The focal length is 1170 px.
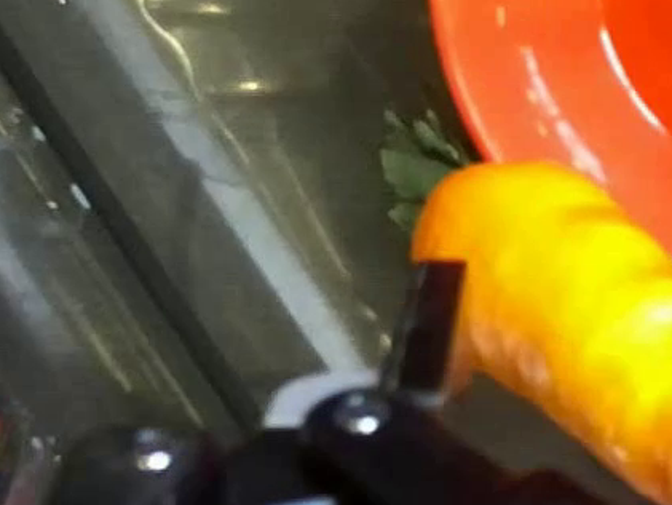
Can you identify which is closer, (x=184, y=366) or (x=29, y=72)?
(x=184, y=366)

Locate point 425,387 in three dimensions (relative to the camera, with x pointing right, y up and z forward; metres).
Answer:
(0.010, -0.015, 0.128)

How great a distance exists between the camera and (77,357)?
0.295m

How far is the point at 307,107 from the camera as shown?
1.021 feet

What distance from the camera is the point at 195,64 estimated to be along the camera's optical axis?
328 mm

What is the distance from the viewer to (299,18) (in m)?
0.306

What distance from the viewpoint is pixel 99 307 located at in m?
0.310

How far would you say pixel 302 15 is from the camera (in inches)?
12.02

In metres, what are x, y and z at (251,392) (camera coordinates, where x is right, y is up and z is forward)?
(-0.022, -0.039, 0.342)

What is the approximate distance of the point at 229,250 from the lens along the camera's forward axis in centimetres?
33.6

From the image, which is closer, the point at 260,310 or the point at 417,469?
the point at 417,469

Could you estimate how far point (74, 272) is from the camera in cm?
31.0

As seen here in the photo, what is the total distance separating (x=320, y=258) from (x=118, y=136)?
0.235 feet

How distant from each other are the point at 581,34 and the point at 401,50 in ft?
0.171

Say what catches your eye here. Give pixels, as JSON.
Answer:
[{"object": "orange toy carrot", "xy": [652, 347]}]

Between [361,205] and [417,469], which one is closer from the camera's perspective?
[417,469]

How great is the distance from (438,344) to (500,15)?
0.126 meters

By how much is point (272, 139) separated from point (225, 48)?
0.089 feet
